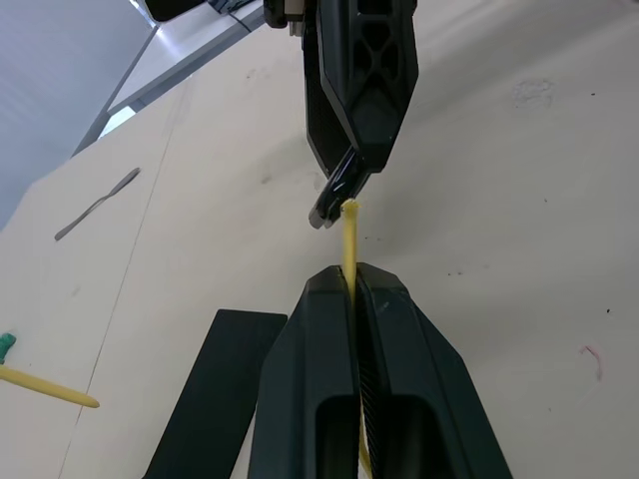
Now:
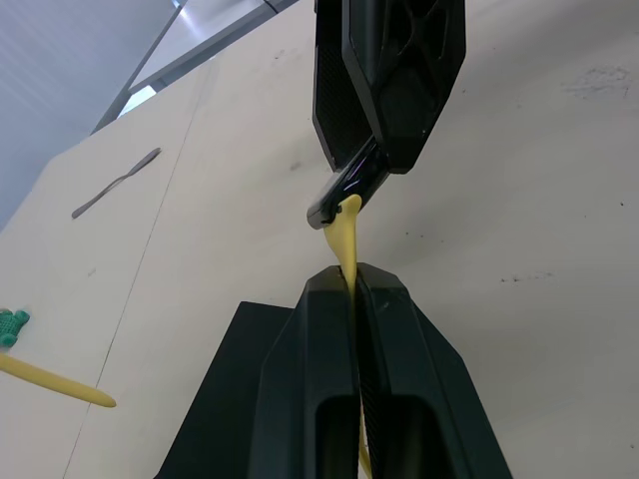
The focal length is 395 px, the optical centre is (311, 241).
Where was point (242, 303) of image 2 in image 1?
[219, 311]
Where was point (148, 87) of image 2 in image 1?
[127, 107]
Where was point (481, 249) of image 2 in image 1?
[429, 248]
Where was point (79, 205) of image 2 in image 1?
[62, 227]
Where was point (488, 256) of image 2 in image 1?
[435, 254]
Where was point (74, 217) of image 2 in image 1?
[57, 239]
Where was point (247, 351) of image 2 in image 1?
[224, 354]
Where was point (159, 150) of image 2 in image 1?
[138, 169]
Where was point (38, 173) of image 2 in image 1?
[19, 197]
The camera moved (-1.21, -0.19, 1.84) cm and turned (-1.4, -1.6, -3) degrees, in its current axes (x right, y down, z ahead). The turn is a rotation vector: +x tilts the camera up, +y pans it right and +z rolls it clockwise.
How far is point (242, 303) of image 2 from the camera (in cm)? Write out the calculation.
In image 1: (219, 311)
Lens distortion: small
With the camera's turn undone = (219, 311) rotated by (1.4, 1.6, 3) degrees = (228, 296)
Parallax in x = 228 - 242 = -14 px
Pixels from centre = 228 - 311 = -83 px
Depth = (focal length · move right - pixels from centre · move ahead) / parallax = (395 · (-1.21) - (-83) · 1.84) / (-14) = (-477.95 - (-152.72)) / (-14) = -325.23 / (-14) = 23.2 cm
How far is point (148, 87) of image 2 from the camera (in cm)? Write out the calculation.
In image 1: (127, 107)
Lens distortion: small
With the camera's turn undone = (127, 107) rotated by (1.4, 1.6, 3) degrees = (146, 89)
Parallax in x = 146 - 148 = -2 px, too small to triangulate
Depth ≈ 93.4 cm
